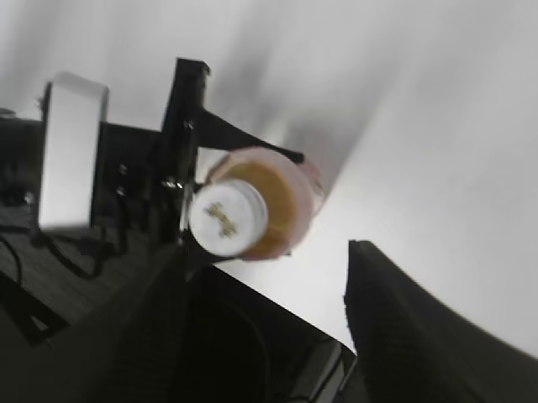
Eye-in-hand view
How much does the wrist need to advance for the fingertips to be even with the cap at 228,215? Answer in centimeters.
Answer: 4 centimeters
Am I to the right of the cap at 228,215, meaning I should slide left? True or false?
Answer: true
